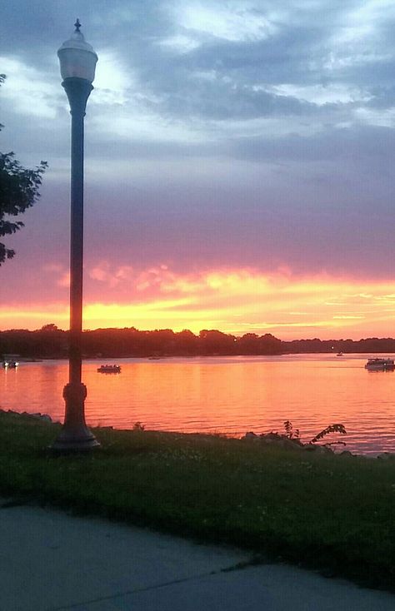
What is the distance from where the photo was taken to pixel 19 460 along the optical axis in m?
10.7

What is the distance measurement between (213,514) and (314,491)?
4.80 feet

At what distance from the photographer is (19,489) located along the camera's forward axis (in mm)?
8789

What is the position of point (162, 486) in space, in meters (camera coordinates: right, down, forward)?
(-0.38, 1.97, 8.45)

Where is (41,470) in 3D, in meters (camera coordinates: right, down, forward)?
(-1.94, 2.05, 9.65)

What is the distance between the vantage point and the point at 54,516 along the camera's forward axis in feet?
25.8

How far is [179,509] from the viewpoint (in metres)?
7.41

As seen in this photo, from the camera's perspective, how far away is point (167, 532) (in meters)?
7.00

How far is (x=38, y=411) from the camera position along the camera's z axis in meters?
38.1

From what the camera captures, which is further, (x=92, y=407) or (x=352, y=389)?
(x=352, y=389)

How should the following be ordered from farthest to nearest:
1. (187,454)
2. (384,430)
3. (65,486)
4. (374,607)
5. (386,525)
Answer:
(384,430)
(187,454)
(65,486)
(386,525)
(374,607)

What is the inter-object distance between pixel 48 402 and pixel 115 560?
40.5m

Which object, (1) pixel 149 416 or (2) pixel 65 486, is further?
(1) pixel 149 416

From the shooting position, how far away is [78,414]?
10992 mm

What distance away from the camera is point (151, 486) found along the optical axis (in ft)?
27.8

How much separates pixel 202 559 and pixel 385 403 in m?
38.4

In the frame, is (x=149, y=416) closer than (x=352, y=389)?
Yes

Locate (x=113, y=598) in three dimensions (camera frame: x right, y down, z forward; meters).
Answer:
(-0.57, 1.99, 5.30)

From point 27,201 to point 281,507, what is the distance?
867 cm

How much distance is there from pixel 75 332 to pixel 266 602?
654cm

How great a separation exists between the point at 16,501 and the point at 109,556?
101 inches

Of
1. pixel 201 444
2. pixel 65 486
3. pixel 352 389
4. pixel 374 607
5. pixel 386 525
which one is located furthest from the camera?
pixel 352 389

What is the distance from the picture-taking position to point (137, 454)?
36.3 ft
